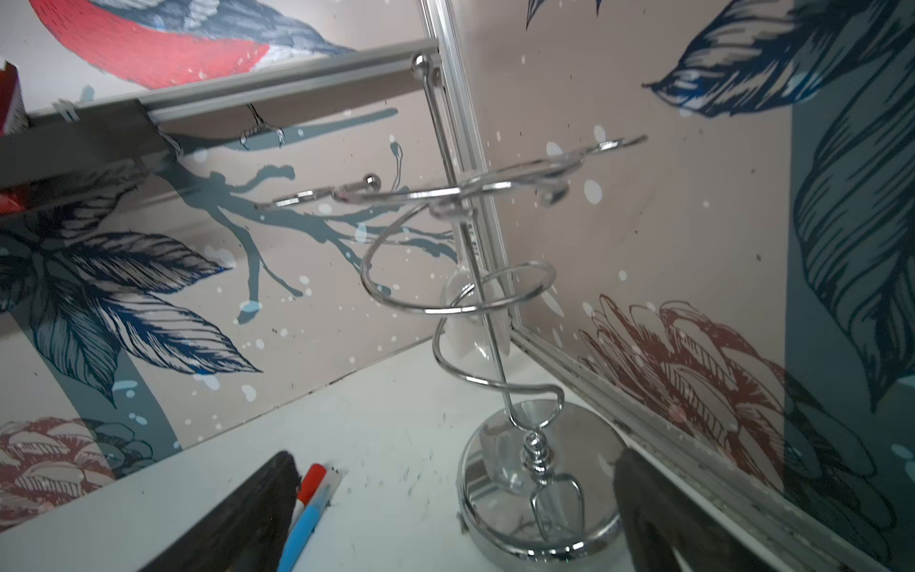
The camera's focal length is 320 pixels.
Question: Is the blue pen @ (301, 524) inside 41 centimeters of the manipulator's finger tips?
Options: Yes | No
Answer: Yes

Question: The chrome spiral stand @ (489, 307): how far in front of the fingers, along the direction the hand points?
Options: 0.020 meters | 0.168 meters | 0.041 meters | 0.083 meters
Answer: 0.083 meters

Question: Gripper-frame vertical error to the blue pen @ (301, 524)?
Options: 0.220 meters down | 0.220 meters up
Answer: 0.220 meters down

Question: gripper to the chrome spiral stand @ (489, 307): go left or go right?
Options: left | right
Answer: right

